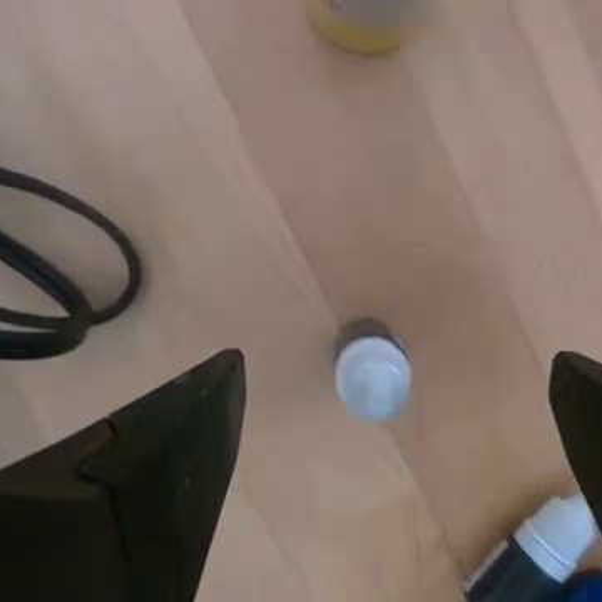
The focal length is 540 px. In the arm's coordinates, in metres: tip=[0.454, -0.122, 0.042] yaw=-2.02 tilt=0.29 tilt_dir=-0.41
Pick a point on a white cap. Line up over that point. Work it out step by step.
White cap: pixel (372, 372)
Spot straight below the gripper: (391, 378)
Offset right in the picture ≈ -0.005 m
Offset up in the picture ≈ 0.001 m
Picture right, in the arm's axes = (cos(yaw), sin(yaw)) = (cos(-2.02), sin(-2.02)) = (-0.434, -0.901)
Picture up, in the arm's axes = (-sin(yaw), cos(yaw)) = (0.901, -0.434)
Move = offset right · picture right + offset up · picture up = -0.005 · (-0.434, -0.901) + 0.001 · (0.901, -0.434) = (0.003, 0.004) m
Target = tip + move = (0.454, -0.122) + (0.003, 0.004) = (0.457, -0.118) m
Length of the move = √(0.003² + 0.004²) = 0.005 m
Lined up to begin with (within 0.02 m)? 0.005 < 0.02, so yes
